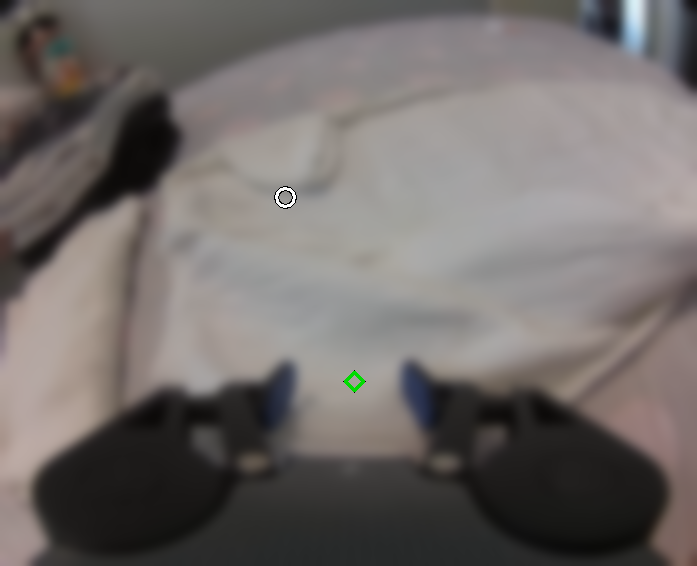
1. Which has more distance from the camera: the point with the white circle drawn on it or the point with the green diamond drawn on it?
point with the white circle drawn on it
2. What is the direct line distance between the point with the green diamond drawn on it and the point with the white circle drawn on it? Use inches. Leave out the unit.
7.4
